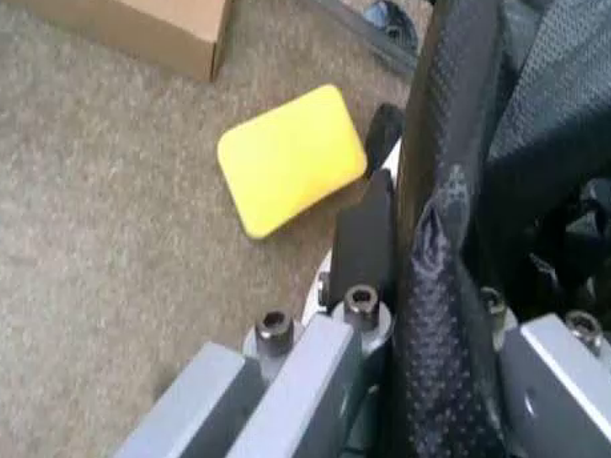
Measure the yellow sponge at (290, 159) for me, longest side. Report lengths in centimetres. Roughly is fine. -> approx. 11 cm
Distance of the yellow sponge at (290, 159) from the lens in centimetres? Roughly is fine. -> approx. 36 cm
